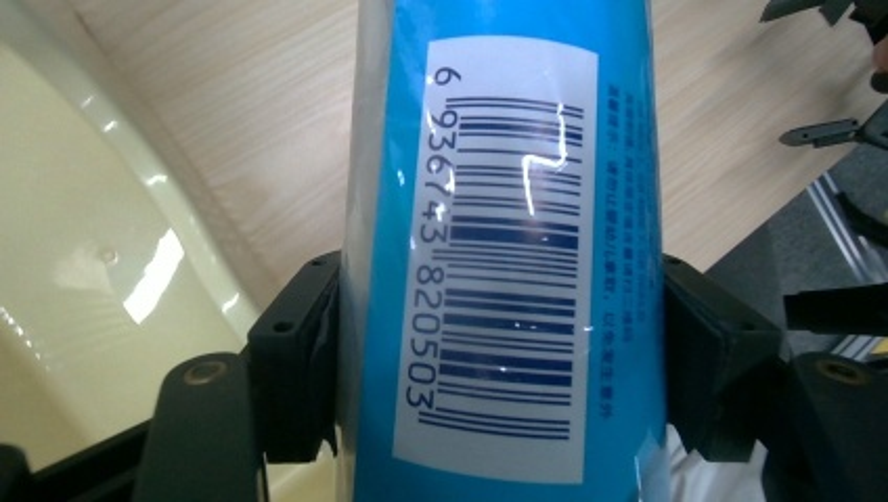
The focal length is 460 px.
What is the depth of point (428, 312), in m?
0.066
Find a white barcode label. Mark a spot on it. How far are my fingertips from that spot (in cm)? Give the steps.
Where the fingertips would meet: pixel (483, 281), depth ≈ 11.4 cm
White barcode label: pixel (497, 302), depth ≈ 6.5 cm
Ahead = object depth − fingertip depth = 6.5 − 11.4 = -4.9 cm
Right of the fingertips ≈ -0.2 cm
Down from the fingertips ≈ 0.0 cm
Straight-line distance = √(ahead² + right² + down²) = √((-4.9)² + (-0.2)² + 0.0²) = 4.9 cm
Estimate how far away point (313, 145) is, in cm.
30.1
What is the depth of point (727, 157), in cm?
37.4
